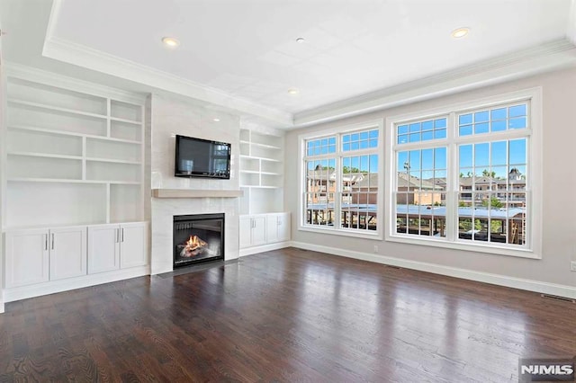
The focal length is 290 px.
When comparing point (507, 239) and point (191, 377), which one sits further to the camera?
point (507, 239)

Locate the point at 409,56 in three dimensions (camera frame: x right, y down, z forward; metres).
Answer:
(1.63, -1.82, 3.91)

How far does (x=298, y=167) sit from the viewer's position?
727 centimetres

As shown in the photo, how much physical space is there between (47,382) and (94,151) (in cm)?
349

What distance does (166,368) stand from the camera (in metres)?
2.24

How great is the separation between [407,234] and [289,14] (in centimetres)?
421

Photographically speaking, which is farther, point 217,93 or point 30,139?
point 217,93

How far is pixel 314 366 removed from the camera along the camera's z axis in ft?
7.44

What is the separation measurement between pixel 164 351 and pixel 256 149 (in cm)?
537

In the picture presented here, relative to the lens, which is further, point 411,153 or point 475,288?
point 411,153

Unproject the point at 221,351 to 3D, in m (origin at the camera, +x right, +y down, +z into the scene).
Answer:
(-0.56, 1.36, 2.48)

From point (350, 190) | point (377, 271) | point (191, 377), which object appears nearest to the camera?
point (191, 377)

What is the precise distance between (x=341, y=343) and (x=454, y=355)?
3.03 feet

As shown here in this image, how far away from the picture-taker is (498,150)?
14.7 feet

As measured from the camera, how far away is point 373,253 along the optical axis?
5766 millimetres

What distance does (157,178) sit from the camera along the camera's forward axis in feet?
15.9

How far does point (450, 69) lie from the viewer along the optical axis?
4359 mm

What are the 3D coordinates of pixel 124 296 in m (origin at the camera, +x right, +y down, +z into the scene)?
(-2.11, 1.35, 3.76)

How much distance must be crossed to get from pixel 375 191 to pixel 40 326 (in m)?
5.40

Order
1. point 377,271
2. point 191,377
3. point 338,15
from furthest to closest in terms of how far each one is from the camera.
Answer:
point 377,271 > point 338,15 > point 191,377

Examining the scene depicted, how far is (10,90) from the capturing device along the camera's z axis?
13.0 feet

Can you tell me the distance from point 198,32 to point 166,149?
87.4 inches

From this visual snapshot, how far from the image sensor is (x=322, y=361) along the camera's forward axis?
91.6 inches
